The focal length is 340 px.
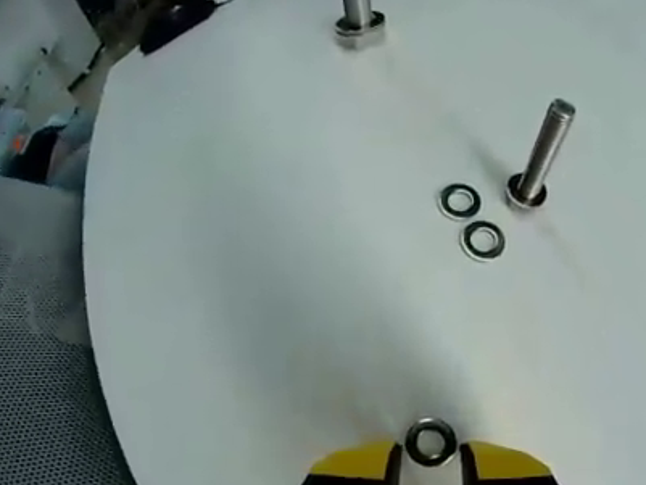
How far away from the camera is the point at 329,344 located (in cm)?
13.6

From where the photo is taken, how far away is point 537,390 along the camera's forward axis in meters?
0.103

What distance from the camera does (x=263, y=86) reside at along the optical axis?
22.7cm

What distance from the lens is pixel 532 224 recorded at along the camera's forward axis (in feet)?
0.431

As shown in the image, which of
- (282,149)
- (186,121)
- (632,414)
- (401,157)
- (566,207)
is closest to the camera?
(632,414)

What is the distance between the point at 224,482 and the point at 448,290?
0.134 metres

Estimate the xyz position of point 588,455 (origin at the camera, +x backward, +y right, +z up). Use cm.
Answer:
(-8.4, 10.0, -8.3)

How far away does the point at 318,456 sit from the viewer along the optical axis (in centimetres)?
11.8

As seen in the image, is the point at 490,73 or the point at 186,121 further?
the point at 186,121

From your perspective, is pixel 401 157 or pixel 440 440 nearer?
pixel 440 440

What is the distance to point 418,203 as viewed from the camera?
15.1 centimetres

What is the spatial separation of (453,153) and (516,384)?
11.3 cm

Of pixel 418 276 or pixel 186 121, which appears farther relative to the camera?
pixel 186 121

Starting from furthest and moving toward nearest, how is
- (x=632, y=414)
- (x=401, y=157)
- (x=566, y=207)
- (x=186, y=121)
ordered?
(x=186, y=121), (x=401, y=157), (x=566, y=207), (x=632, y=414)

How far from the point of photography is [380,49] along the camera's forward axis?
0.703ft

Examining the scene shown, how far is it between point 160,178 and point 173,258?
71 mm

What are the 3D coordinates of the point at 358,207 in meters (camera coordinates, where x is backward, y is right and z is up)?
(-0.159, 0.016, 0.017)

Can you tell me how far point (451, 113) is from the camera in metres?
0.170

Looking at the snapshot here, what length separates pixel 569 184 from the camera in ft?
0.440

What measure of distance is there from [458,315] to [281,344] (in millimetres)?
76

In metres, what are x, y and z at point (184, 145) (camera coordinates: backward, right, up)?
(-0.224, -0.102, 0.070)

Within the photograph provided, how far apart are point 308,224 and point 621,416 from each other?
166 mm

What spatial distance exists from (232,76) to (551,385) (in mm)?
292
